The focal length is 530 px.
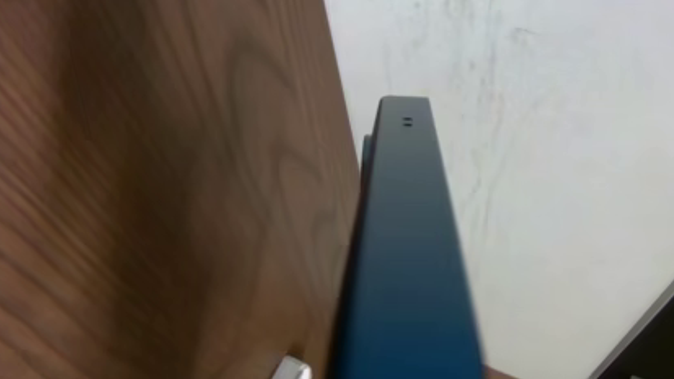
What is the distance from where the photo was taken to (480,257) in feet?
2.121

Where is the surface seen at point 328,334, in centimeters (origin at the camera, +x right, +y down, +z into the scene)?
(-1.0, 20.0, 72.6)

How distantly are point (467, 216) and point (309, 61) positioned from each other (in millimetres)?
256

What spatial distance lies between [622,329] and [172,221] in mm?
548

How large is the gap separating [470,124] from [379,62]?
0.097m

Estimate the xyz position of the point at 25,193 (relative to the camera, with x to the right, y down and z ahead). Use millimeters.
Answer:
(-146, 3, 265)

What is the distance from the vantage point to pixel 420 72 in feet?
1.486

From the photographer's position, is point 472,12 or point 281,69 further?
point 281,69

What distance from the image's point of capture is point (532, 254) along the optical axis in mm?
582

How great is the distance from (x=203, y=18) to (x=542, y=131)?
0.895 feet

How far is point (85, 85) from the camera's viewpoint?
0.275 meters

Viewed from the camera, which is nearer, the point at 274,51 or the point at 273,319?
the point at 274,51

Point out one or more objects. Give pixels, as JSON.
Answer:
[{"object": "phone", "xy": [408, 258]}]

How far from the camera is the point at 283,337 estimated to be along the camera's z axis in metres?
0.591

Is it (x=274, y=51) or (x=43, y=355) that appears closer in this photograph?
(x=43, y=355)

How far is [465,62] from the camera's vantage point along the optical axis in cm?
41.7

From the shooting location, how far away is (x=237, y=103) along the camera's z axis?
0.385 meters

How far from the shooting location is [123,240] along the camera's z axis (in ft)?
1.083
